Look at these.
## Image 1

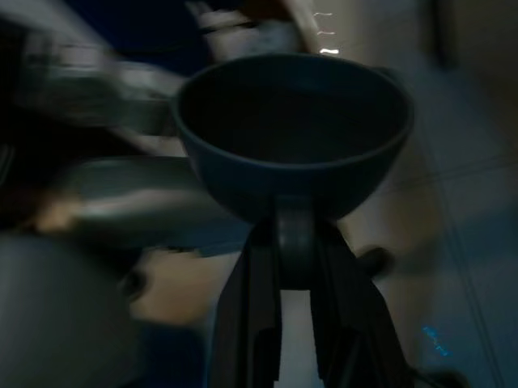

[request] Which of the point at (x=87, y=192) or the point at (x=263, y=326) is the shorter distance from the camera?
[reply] Looks like the point at (x=263, y=326).
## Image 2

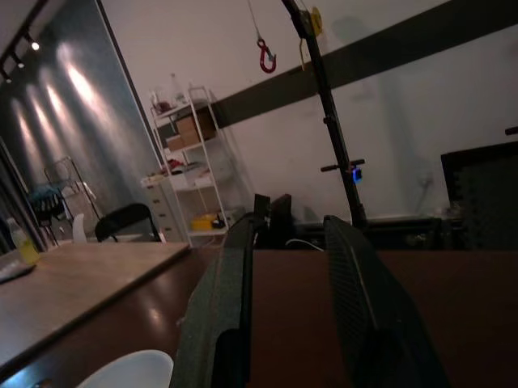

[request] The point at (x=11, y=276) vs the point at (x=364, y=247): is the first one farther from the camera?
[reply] Yes
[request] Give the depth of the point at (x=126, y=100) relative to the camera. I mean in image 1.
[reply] Estimated at 26.7cm.
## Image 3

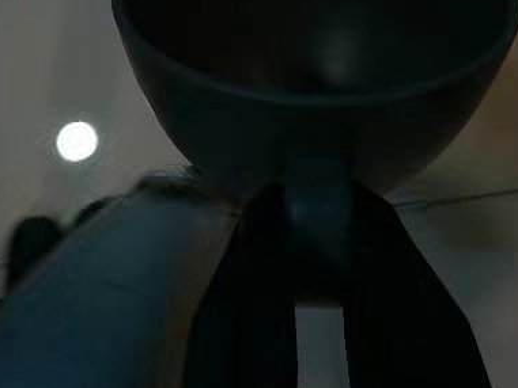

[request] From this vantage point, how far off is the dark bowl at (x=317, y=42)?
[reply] I'd estimate 18.2cm.
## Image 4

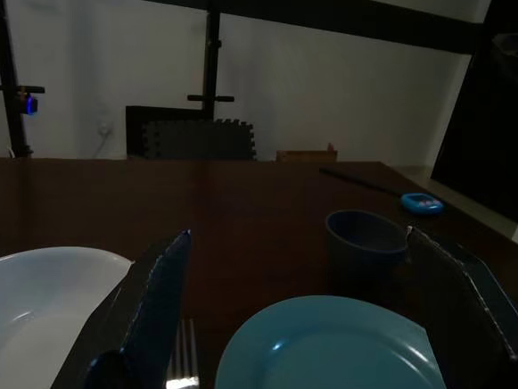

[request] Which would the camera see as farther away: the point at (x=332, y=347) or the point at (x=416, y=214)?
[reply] The point at (x=416, y=214) is the farther one.
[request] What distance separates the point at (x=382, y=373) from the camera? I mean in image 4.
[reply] Approximately 29.8cm.
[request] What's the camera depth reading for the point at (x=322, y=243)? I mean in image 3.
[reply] Approximately 8.9cm.
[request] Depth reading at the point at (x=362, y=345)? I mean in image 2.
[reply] About 6.9cm from the camera.
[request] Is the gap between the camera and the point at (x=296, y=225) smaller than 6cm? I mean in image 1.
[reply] No
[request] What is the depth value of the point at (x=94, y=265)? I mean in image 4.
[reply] The point at (x=94, y=265) sits about 32.2cm away.
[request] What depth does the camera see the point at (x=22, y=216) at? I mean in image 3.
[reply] It's 65.3cm away.
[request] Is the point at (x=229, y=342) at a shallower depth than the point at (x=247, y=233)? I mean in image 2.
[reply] Yes
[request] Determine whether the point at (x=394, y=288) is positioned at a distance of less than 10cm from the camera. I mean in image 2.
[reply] Yes
